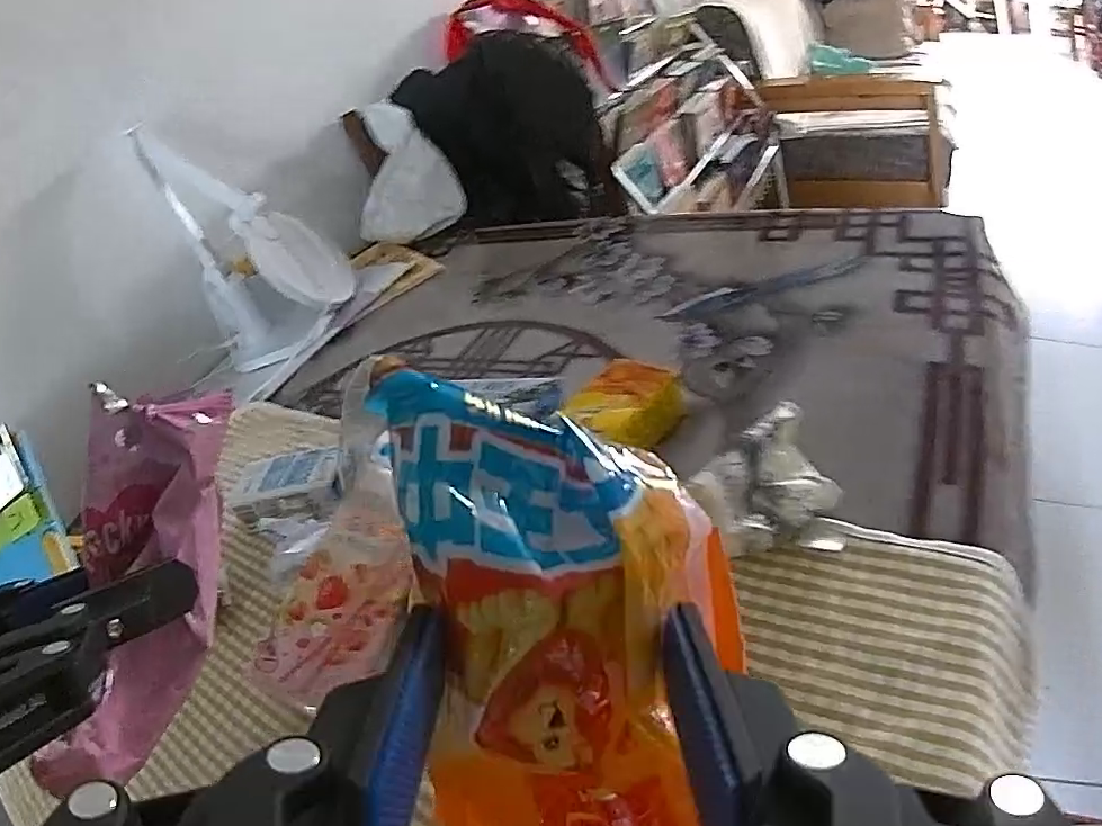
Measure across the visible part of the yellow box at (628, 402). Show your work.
Physical span ~ 7.5 cm
Edges: (580, 390), (684, 416)
Apparent span = sqrt((684 - 580)**2 + (416 - 390)**2) = 107 px
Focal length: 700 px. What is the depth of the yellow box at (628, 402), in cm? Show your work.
Distance from the camera = focal length * physical span / apparent span = 700 * 7.5 / 107 = 49.1 cm
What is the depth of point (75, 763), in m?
0.174
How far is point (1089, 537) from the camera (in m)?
1.031
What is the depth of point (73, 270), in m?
0.665
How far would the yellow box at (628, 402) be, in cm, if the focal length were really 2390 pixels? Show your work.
Distance from the camera = focal length * physical span / apparent span = 2390 * 7.5 / 107 = 167.5 cm
